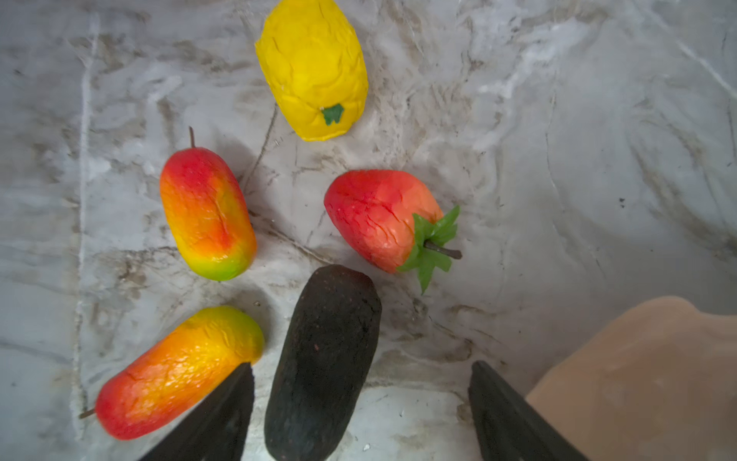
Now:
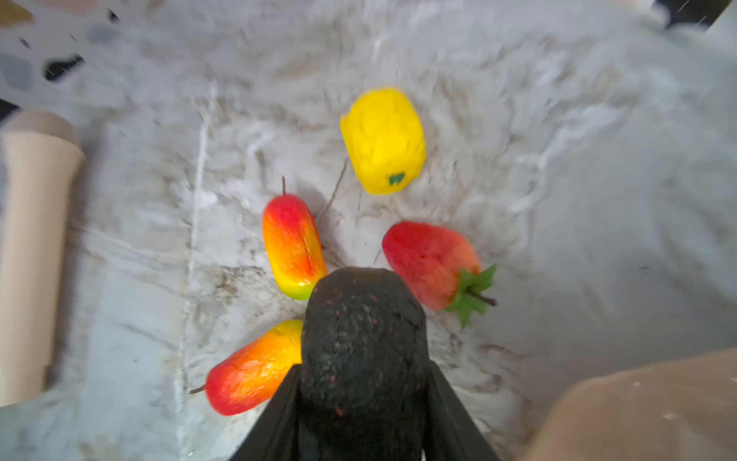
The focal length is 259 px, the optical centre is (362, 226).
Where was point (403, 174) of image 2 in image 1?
[340, 108]
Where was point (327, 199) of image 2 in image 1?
[256, 155]
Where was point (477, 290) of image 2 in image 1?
[438, 242]
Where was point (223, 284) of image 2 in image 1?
[127, 273]
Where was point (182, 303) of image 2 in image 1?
[73, 304]
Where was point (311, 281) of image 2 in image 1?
[228, 255]
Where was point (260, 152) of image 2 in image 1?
[165, 102]
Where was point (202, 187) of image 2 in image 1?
[89, 153]
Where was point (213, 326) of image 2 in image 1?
[118, 327]
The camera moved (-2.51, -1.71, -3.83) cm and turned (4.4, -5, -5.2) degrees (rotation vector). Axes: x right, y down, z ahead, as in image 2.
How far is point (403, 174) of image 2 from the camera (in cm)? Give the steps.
Match in image 1: (340, 108)
Lens distortion: small, but non-square pixels can throw off triangulation
Estimated depth ≈ 19.9 cm
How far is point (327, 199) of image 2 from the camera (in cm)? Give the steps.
Match in image 1: (256, 155)
Lens distortion: small
Without the rotation = (256, 155) rotated by (-4.4, 5, 5.2) degrees = (289, 170)
Parallax in x = 289 − 327 = -38 px
Pixels from centre = 289 − 362 = -73 px
Depth = (focal length × move right − pixels from centre × move ahead) ÷ parallax = (259 × (-2.51) − (-73) × (-3.83)) ÷ (-38) = (-650.09 − 279.59) ÷ (-38) = -929.68 ÷ (-38) = 24.5 cm
